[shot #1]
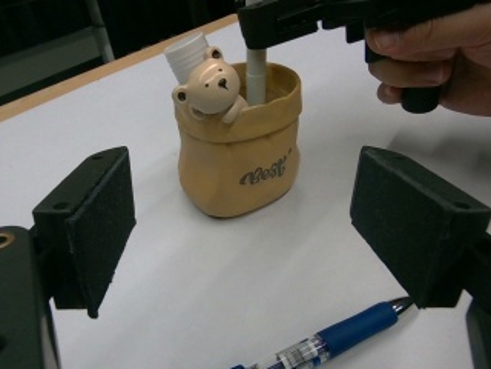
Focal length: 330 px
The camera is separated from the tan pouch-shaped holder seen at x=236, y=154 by 8 in.
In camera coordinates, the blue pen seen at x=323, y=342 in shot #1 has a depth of 6 in.
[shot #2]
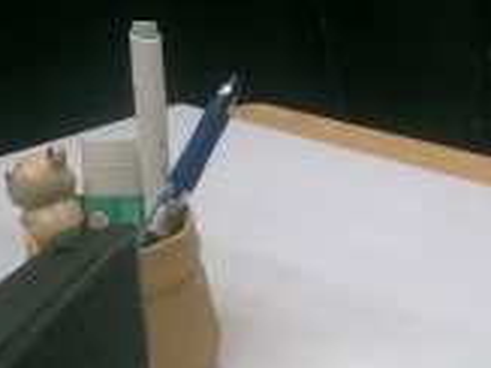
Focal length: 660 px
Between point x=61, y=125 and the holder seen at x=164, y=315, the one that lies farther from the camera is point x=61, y=125.
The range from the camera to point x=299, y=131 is 26 in.
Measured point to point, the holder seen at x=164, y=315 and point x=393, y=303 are 5 in apart.
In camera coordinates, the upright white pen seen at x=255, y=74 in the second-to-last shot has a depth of 8 in.
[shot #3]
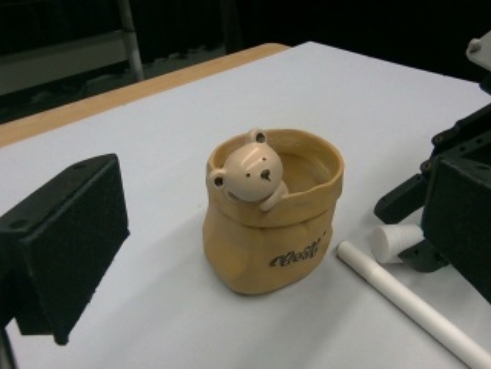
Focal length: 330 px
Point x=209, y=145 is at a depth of 14 in.
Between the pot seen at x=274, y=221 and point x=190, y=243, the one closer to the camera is the pot seen at x=274, y=221.
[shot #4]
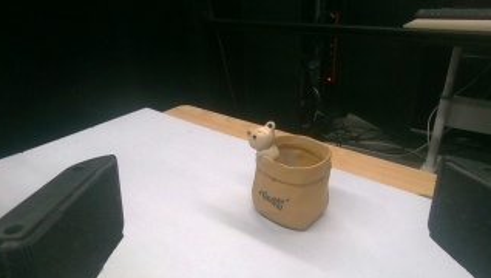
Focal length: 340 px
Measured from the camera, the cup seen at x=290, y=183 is 13 in away.
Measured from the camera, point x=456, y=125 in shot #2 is 65 in away.
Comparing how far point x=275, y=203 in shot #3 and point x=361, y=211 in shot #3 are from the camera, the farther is point x=361, y=211 in shot #3.
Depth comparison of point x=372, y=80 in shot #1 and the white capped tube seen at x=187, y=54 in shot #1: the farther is point x=372, y=80 in shot #1.
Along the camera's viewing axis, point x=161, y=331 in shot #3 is 8 in out.
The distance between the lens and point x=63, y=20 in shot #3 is 72 in.
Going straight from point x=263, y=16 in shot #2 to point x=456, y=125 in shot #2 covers 22 in.
